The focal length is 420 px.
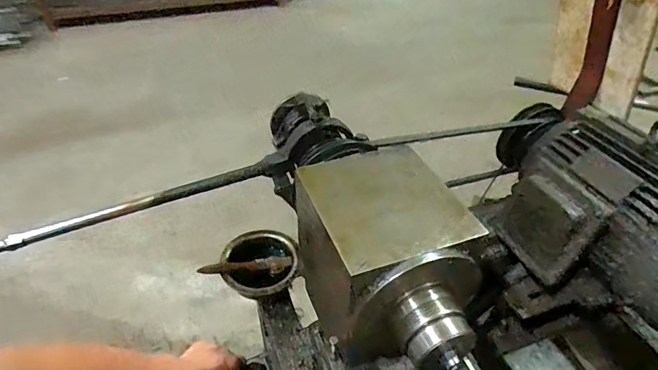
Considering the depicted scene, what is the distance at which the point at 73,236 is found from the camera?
168.4cm

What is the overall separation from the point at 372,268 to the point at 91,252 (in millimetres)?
1627

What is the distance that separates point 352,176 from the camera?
1.637 feet

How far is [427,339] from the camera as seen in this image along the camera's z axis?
39.7 centimetres

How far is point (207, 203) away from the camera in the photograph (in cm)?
180.1

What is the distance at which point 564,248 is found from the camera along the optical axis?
54.4cm

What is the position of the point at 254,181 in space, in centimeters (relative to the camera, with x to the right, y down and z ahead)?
(-31.3, -1.6, 178.3)

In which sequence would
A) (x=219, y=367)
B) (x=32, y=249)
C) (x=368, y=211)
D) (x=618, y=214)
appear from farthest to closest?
(x=32, y=249), (x=219, y=367), (x=618, y=214), (x=368, y=211)

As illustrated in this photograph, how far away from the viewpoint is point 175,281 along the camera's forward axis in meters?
1.698

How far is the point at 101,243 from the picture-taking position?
5.603 feet

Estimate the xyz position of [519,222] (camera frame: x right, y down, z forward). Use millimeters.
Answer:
(266, 52, 590)

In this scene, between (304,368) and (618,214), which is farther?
(304,368)

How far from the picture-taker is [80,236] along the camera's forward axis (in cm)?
170.0

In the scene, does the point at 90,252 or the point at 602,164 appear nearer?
the point at 602,164

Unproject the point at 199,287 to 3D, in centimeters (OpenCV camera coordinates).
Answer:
(-51.2, 40.4, 168.4)

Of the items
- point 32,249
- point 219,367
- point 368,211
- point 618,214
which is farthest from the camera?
point 32,249

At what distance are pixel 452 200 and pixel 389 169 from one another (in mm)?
85

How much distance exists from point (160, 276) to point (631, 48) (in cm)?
165.4

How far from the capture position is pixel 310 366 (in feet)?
2.095

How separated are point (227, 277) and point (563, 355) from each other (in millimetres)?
788

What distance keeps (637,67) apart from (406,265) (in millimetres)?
643

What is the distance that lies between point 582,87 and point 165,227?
5.072ft

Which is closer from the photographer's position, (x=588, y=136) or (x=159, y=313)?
(x=588, y=136)
